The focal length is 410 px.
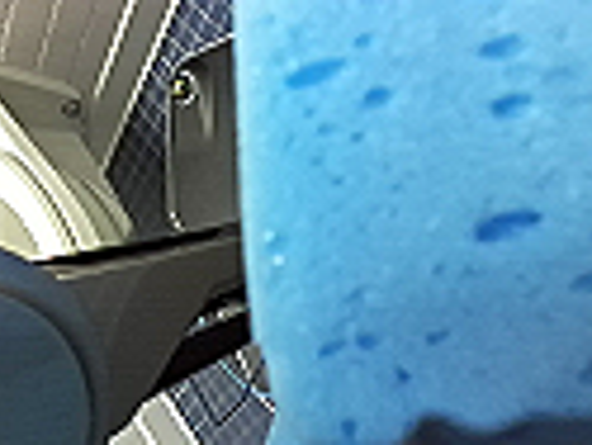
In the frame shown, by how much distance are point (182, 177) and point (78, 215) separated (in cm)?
20.1

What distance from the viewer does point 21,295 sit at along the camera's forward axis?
132mm

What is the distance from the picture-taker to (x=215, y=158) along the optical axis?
62.2 centimetres

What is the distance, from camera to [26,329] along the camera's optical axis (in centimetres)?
13.5

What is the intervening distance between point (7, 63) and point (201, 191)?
0.560 meters

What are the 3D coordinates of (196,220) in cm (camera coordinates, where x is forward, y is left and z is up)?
(64.8, 15.5, 0.4)

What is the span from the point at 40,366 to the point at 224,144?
500 millimetres

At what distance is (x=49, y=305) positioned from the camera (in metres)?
0.142

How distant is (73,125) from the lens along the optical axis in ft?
3.176

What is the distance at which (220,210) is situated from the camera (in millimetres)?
618

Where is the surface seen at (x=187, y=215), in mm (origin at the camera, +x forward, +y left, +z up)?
(659, 173, 11)

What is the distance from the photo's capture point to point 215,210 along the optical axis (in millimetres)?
623

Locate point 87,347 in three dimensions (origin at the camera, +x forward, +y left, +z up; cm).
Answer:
(15.6, 7.9, -4.8)

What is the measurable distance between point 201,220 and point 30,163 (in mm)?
344

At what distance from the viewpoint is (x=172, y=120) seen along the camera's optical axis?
0.678m

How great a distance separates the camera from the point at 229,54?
60.8 centimetres
